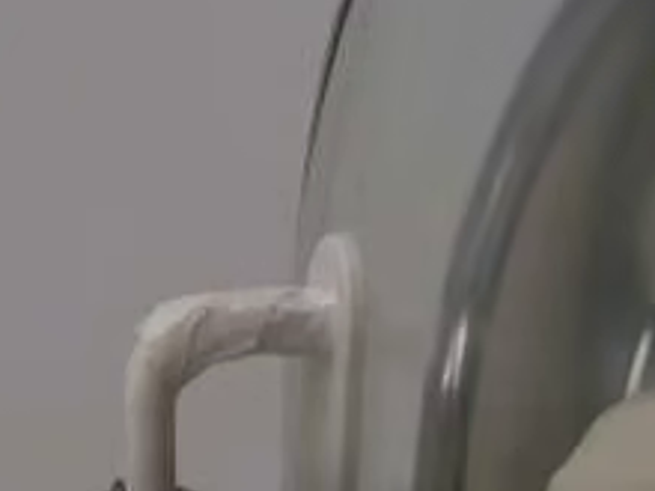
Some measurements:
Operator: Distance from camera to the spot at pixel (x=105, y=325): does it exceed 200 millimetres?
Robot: yes
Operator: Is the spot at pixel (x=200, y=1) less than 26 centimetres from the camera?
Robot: no
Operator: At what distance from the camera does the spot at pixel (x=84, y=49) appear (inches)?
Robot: 20.4 inches
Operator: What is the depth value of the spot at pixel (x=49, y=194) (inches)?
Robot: 20.0 inches
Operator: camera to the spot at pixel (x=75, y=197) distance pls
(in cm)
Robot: 51.3 centimetres
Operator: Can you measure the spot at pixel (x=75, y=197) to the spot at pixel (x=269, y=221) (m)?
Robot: 0.106 metres
